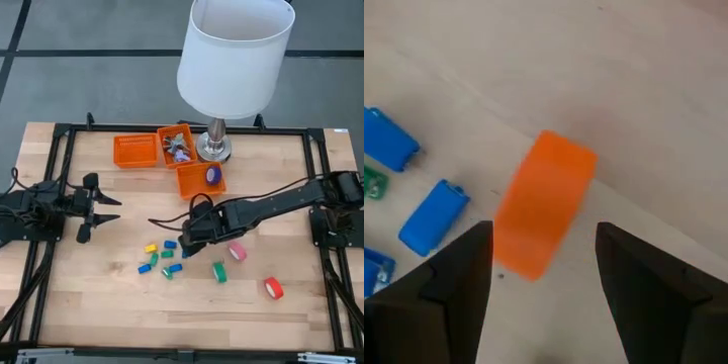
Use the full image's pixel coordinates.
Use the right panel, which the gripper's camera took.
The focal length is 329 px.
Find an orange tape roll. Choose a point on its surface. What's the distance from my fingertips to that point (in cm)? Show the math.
Where the fingertips would meet: at (548, 237), depth ≈ 10.9 cm
Orange tape roll: at (543, 202), depth ≈ 11.0 cm
Ahead = object depth − fingertip depth = 11.0 − 10.9 = 0.1 cm
Right of the fingertips ≈ -0.2 cm
Down from the fingertips ≈ -1.2 cm
Total distance = √(ahead² + right² + down²) = √(0.1² + (-0.2)² + (-1.2)²) = 1.2 cm
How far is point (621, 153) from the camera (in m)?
0.164
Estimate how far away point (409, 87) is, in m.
0.178
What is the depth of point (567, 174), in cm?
10.7
